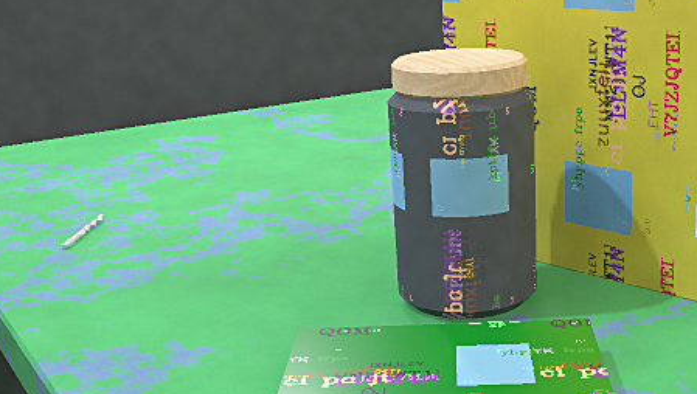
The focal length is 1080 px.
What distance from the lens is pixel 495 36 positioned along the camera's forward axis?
1.956 feet

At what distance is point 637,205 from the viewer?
55.0 cm

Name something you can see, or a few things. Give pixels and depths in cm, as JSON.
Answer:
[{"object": "jar", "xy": [463, 180], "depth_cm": 51.1}]

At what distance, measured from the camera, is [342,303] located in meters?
0.570

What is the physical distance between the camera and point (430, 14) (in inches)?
47.60

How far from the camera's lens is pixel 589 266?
583mm

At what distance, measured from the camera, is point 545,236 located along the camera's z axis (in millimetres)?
602

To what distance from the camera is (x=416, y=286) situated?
0.539 m

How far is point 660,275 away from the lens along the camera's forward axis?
54.9cm
